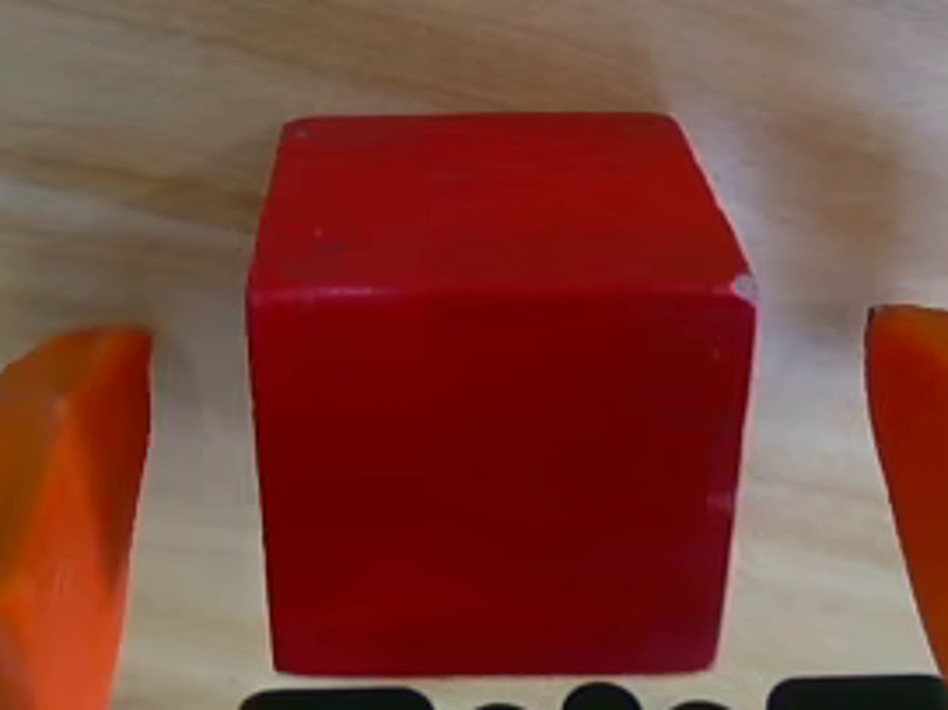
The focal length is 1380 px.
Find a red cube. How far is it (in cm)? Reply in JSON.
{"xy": [501, 306], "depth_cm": 10.6}
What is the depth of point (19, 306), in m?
0.151
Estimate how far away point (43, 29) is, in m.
0.137
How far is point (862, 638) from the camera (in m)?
0.175
